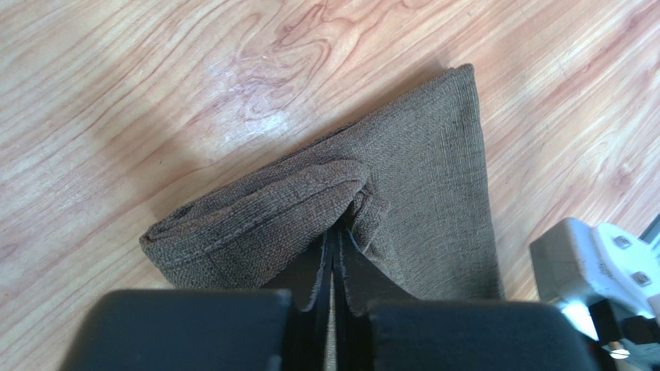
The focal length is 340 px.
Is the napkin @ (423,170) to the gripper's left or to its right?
Right.
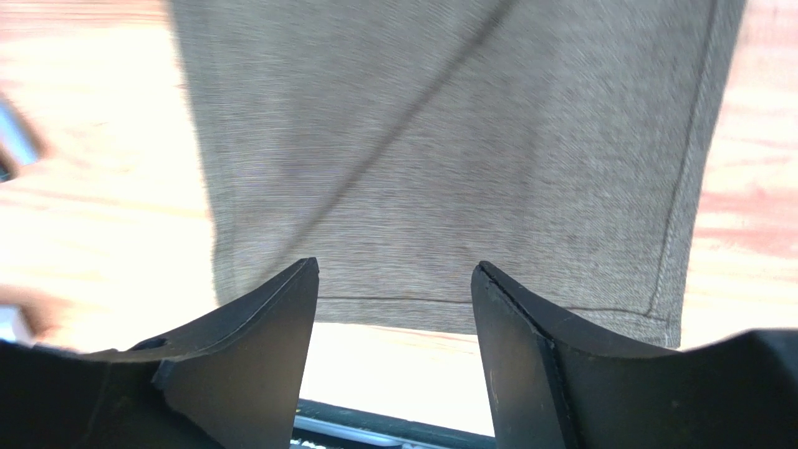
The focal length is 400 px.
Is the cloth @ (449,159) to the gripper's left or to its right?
Right.
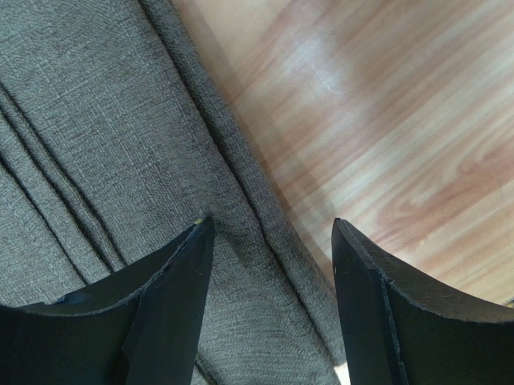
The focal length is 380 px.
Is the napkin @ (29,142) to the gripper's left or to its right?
Left.
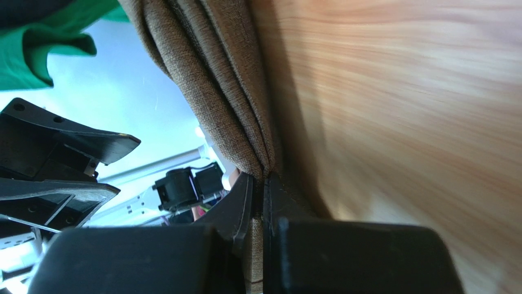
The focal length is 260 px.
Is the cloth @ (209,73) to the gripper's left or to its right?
Left.
